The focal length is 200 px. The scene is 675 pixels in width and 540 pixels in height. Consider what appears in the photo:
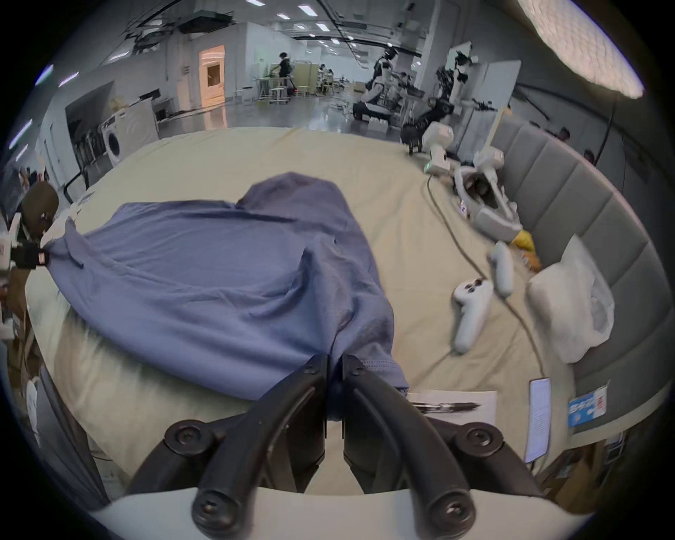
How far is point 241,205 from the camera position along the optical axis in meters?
0.322

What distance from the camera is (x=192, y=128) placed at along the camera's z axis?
8.457 ft

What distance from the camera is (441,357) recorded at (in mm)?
230

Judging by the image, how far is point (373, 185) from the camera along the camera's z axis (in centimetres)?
45.7

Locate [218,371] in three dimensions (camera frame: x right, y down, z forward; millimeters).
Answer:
(-113, 96, 152)

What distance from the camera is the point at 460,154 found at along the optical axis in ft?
7.483

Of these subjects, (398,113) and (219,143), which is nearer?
(219,143)

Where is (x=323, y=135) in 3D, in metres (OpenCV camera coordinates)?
(-0.057, -0.541, 0.681)

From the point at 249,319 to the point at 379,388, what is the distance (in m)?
0.170

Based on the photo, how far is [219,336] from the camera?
174mm

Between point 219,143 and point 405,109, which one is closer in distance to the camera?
point 219,143

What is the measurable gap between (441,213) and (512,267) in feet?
0.692

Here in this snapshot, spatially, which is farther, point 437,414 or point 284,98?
point 284,98

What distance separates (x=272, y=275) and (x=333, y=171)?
35.3 cm

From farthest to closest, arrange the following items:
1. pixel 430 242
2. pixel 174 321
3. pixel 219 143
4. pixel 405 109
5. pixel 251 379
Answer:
pixel 405 109 > pixel 219 143 > pixel 430 242 > pixel 174 321 > pixel 251 379

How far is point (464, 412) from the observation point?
0.593 ft

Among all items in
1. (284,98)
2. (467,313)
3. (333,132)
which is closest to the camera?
(467,313)

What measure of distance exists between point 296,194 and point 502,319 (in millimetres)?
451

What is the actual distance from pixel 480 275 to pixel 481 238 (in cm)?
12.8

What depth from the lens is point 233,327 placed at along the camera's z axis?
187 mm

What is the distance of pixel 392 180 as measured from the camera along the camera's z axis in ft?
1.609

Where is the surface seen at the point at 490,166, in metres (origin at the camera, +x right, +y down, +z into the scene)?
(0.575, -0.390, 0.537)

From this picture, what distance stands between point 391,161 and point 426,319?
0.542m
